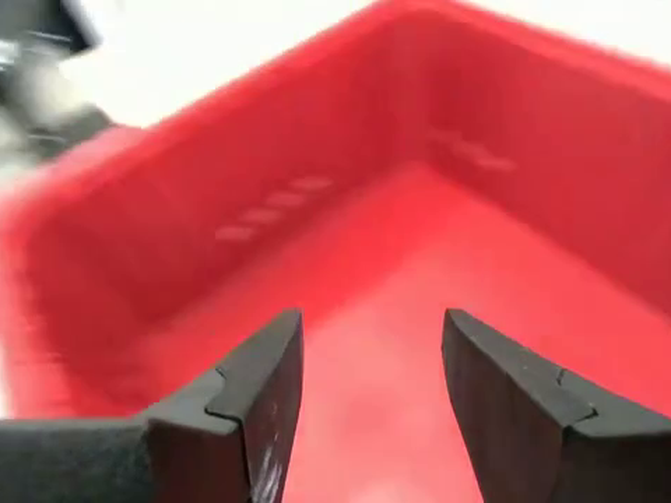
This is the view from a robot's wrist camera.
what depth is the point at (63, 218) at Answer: Maybe 34.8 centimetres.
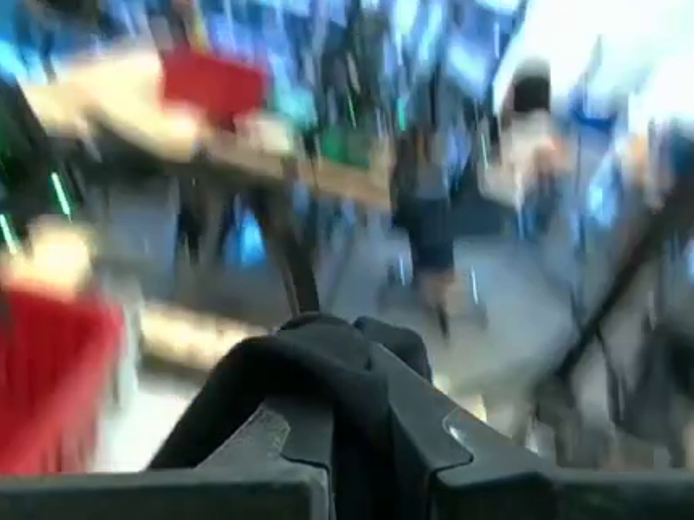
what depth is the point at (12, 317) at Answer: Maybe 64.5 centimetres.
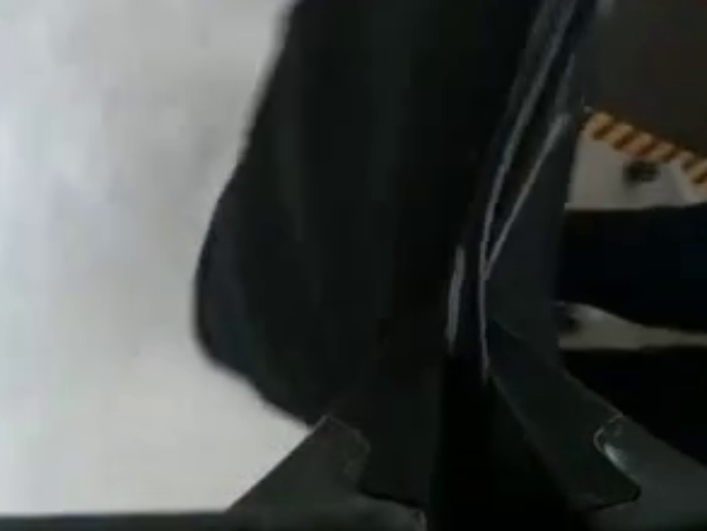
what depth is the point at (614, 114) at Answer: Maybe 151.0 centimetres.
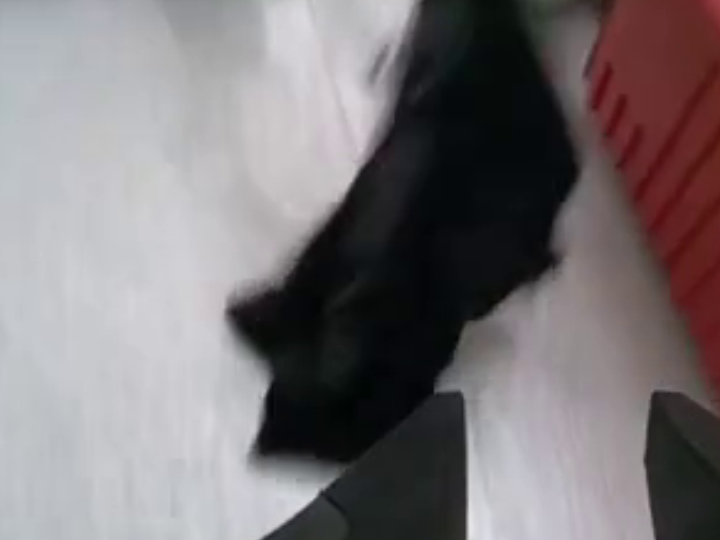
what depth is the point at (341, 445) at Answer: Maybe 53.0 centimetres.
